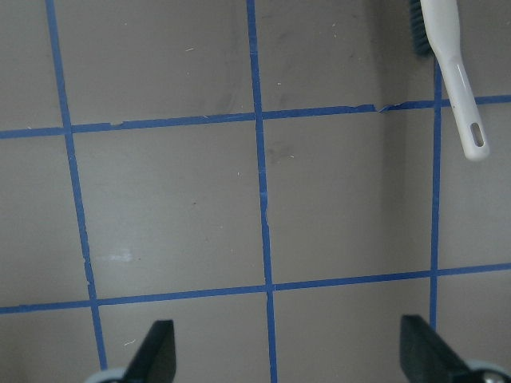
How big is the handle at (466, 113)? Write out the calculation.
Actual size ≈ 12.1 cm
Edge pixels: (451, 57), (479, 160)
Apparent size = √((479 − 451)² + (160 − 57)²) = 107 px
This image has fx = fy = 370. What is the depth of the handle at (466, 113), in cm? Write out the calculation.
Distance from the camera = focal length × actual size ÷ apparent size = 370 × 12.1 ÷ 107 = 41.8 cm
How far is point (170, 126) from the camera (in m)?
0.476
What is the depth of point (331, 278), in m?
0.525
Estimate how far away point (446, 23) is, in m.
0.418
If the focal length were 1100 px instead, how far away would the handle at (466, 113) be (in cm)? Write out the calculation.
Distance from the camera = focal length × actual size ÷ apparent size = 1100 × 12.1 ÷ 107 = 124.4 cm
